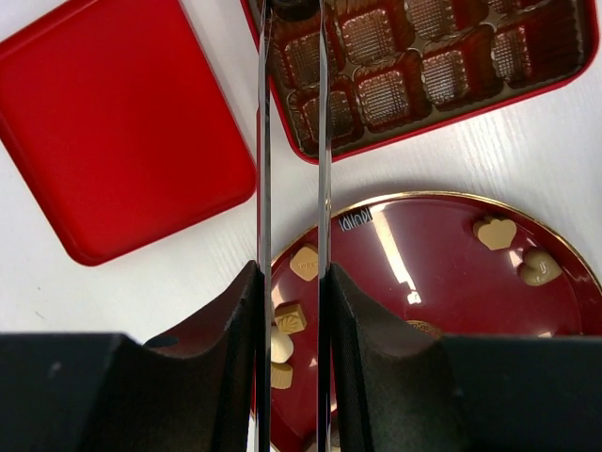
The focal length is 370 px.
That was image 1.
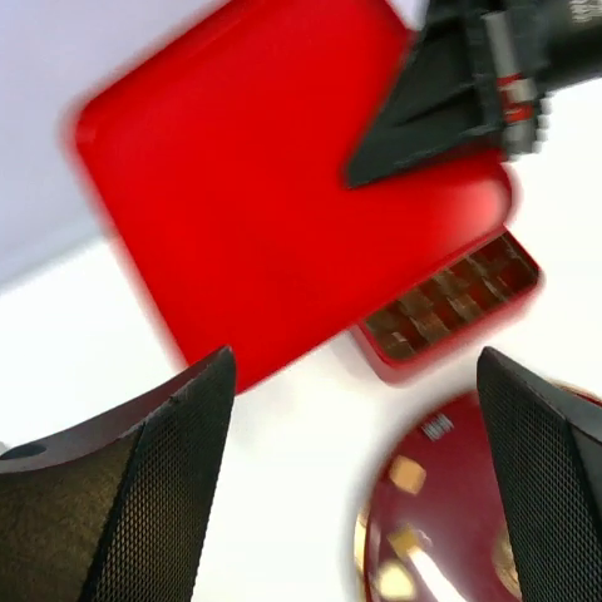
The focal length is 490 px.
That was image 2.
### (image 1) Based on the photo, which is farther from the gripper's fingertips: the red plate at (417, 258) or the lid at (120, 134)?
The lid

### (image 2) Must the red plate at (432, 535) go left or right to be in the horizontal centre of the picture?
Left

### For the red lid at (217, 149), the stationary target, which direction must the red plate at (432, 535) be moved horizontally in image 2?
Left

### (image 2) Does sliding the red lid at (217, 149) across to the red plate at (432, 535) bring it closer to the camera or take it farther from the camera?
Farther

